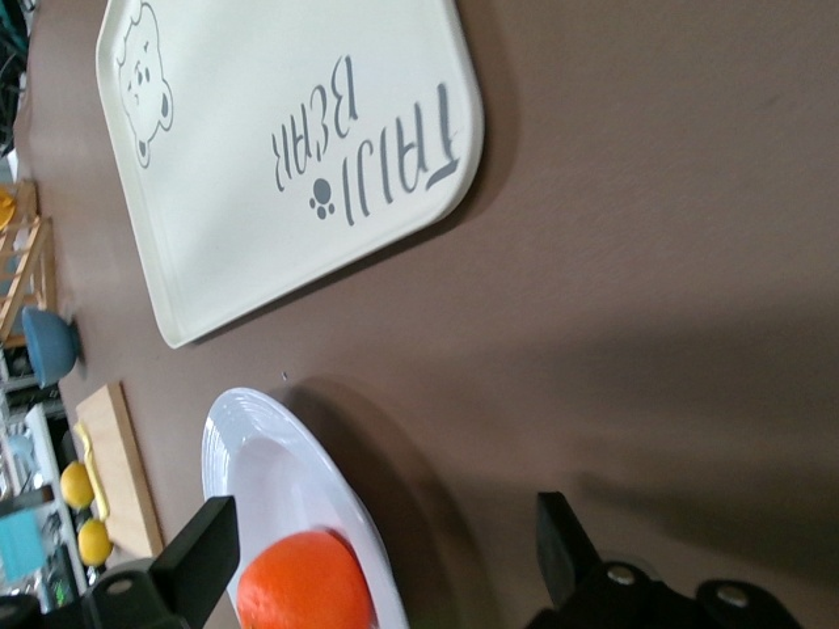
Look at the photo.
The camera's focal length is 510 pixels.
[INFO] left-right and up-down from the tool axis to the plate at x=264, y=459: Left 9 cm / down 4 cm.
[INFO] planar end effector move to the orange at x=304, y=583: Left 5 cm / down 8 cm.
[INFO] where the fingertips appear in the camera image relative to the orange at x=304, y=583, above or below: Above.
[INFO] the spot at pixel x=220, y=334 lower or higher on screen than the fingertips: Higher.
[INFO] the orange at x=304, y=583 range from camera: 24 cm.
